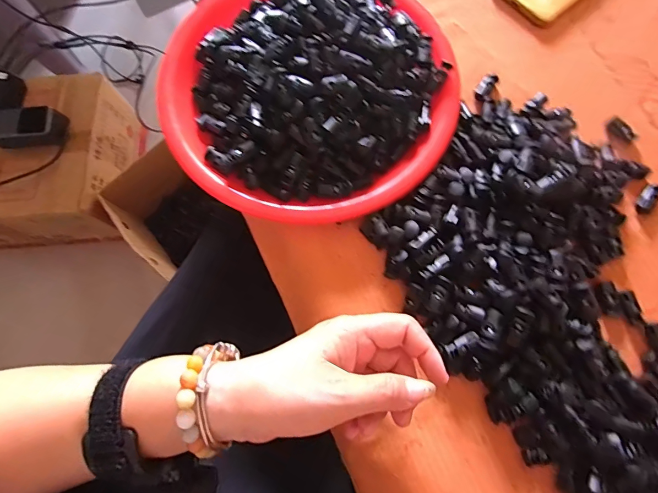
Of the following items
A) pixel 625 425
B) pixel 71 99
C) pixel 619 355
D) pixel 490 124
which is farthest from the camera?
pixel 71 99

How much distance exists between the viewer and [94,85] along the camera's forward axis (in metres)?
0.69

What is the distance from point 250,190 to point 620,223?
309 mm

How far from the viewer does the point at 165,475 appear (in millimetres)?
256

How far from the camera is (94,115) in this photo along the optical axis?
2.288 feet

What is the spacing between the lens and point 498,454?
0.30 m

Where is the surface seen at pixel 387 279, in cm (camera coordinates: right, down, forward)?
(4.7, 2.5, 32.6)

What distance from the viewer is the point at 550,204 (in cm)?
31.1

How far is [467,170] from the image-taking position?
32.3cm

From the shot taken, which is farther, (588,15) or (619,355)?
(588,15)

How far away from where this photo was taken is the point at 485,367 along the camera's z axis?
0.971ft

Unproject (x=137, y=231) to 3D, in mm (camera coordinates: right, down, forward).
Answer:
(-368, -32, 758)

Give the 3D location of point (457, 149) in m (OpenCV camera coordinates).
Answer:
(0.108, -0.083, 0.331)

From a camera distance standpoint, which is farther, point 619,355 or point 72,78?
point 72,78

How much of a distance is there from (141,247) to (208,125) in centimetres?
45.5

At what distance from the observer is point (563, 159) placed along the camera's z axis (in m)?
0.32

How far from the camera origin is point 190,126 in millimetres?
344

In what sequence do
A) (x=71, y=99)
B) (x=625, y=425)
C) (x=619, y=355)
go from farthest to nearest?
1. (x=71, y=99)
2. (x=619, y=355)
3. (x=625, y=425)

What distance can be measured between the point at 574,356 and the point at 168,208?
29.76 inches

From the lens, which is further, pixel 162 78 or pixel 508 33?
pixel 508 33

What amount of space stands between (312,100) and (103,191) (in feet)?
1.79

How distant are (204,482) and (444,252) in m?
0.23

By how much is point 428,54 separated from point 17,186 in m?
0.71
